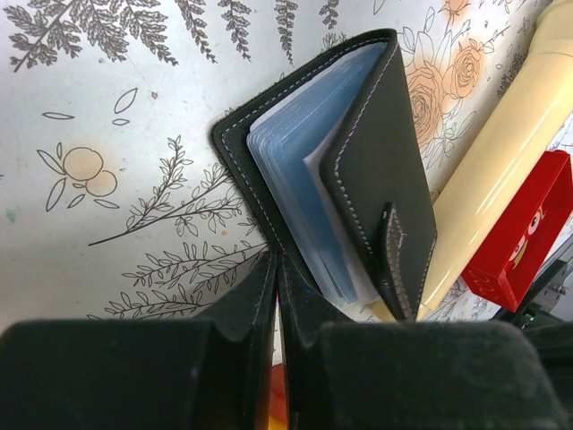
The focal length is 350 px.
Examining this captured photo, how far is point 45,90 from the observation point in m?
0.09

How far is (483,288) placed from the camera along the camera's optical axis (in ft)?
0.82

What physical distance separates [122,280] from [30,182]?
0.136 feet

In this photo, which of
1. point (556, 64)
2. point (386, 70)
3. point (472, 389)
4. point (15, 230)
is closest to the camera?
point (472, 389)

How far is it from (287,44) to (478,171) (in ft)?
0.43

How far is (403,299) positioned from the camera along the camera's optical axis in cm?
14.8

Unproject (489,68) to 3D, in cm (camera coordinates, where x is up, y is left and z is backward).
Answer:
(8.7, -12.1, -20.1)

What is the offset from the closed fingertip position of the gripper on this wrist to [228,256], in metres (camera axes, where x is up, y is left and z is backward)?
(0.003, 0.018, 0.010)

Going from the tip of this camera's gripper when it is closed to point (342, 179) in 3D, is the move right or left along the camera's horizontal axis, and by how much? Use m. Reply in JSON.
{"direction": "right", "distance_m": 0.020}

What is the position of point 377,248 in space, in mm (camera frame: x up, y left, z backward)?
(-11, -35, -125)

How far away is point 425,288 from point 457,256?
0.083ft

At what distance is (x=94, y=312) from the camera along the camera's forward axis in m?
0.12

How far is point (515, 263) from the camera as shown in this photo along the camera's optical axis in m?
0.26

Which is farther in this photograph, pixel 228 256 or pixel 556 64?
pixel 556 64

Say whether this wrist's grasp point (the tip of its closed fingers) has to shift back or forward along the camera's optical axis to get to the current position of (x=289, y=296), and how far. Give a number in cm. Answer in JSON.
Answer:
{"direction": "back", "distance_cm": 5.3}

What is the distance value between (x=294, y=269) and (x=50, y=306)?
7.8cm

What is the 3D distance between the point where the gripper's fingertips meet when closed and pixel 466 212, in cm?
11.2

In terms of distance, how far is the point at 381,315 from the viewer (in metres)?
0.20

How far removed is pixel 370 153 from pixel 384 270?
1.70 inches

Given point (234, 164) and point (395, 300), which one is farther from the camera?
point (395, 300)

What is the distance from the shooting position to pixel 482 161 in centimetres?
19.1

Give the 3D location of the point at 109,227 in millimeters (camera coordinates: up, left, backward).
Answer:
(-3, 54, -110)

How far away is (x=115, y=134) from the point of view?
10.3cm

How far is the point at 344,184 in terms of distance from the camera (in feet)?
0.34

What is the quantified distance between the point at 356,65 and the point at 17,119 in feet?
0.35

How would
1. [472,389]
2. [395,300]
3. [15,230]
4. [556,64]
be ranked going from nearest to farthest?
[472,389]
[15,230]
[395,300]
[556,64]

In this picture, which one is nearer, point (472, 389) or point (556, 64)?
point (472, 389)
